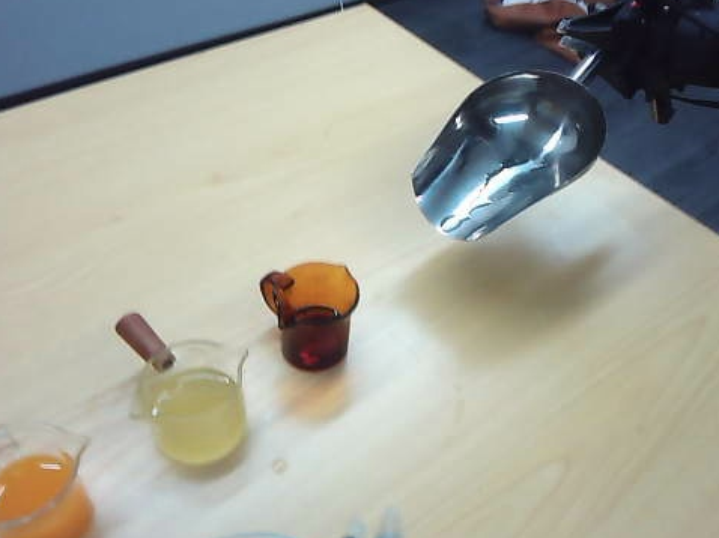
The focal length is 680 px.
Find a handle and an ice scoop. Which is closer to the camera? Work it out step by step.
Handle: at (587, 68), depth ~ 59.0 cm
Ice scoop: at (510, 152), depth ~ 53.4 cm
Compare the depths: 53.4 < 59.0
Closer: ice scoop
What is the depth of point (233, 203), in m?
0.605
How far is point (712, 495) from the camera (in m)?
0.476
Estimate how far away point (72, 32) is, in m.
1.720
